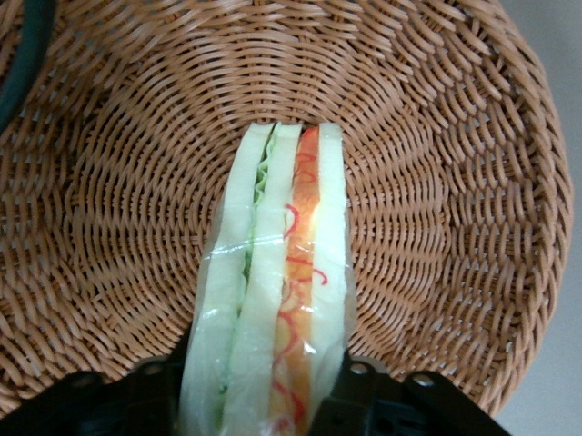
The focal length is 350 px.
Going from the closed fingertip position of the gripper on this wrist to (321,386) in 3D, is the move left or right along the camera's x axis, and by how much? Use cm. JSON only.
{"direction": "right", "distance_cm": 2.1}

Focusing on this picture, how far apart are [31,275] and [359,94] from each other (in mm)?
193

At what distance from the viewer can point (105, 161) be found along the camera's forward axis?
18.5cm

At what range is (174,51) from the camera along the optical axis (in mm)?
182

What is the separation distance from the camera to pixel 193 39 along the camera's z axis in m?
0.18

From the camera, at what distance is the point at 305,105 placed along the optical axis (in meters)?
0.19

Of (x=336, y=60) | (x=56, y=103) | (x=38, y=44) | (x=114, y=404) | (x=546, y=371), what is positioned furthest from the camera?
(x=546, y=371)

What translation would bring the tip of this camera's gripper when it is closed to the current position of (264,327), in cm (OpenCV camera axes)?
(0.3, -1.9, -5.2)

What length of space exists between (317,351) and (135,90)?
0.525 ft

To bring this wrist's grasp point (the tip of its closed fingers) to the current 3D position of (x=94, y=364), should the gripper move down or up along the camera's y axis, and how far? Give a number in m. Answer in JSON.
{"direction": "down", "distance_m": 0.024}

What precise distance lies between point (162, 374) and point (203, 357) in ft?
0.06

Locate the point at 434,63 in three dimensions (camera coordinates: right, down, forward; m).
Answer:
(0.071, -0.081, 0.178)

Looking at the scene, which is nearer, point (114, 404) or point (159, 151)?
point (114, 404)

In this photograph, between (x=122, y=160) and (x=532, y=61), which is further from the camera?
(x=122, y=160)

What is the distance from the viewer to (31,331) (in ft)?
0.56

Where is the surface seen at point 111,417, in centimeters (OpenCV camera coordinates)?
(-5.3, 5.6, 10.1)

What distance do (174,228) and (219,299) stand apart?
9.0 cm

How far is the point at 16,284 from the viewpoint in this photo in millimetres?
170

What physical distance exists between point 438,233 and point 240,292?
0.13m

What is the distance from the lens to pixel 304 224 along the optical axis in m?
0.14

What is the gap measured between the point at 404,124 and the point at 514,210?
0.07 meters

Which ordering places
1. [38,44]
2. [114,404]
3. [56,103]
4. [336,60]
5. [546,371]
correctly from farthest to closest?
[546,371] > [336,60] > [56,103] > [38,44] > [114,404]

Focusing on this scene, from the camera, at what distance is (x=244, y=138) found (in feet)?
0.56

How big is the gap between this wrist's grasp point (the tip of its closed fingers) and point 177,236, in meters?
0.07

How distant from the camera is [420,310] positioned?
0.21 metres

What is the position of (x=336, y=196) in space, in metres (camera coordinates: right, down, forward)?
(0.018, -0.011, 0.147)

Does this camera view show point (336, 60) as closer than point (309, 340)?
No
